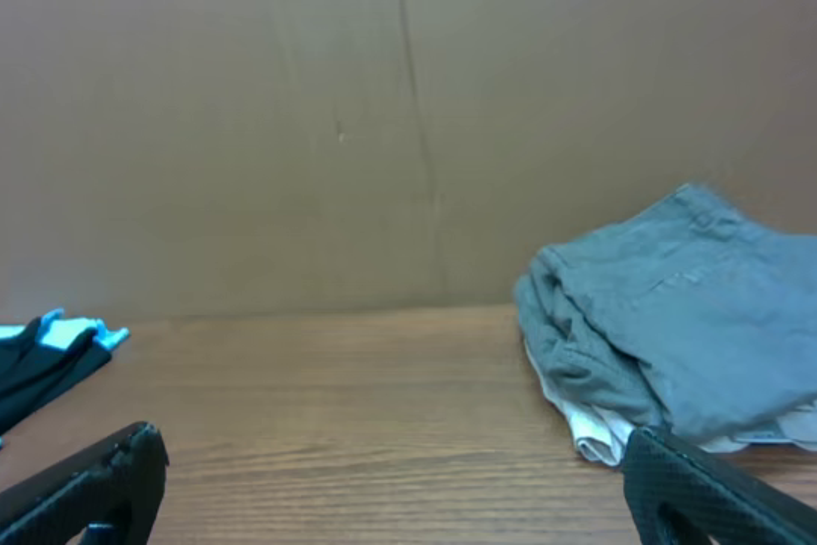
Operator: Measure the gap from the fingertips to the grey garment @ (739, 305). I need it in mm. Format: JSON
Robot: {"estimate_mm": 429}
